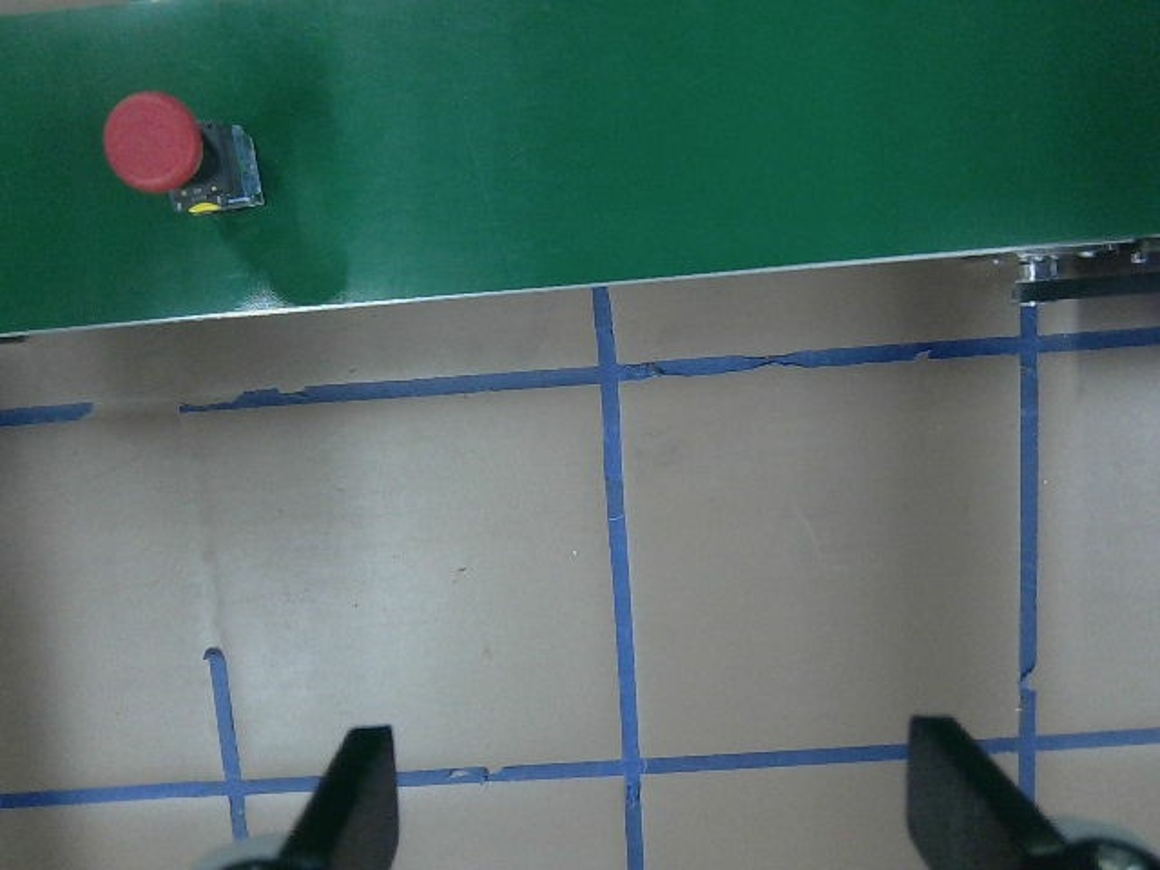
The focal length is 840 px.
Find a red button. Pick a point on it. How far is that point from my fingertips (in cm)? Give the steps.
Where the fingertips would meet: pixel (645, 738), depth ≈ 16.0 cm
Red button: pixel (151, 127), depth ≈ 34.4 cm
Forward = object depth − fingertip depth = 34.4 − 16.0 = 18.4 cm
Right of the fingertips ≈ -18.9 cm
Down from the fingertips ≈ -18.4 cm
Total distance = √(forward² + right² + down²) = √(18.4² + (-18.9)² + (-18.4)²) = 32.2 cm
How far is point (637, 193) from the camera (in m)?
0.397
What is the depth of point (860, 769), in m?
0.514
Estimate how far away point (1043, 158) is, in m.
0.392
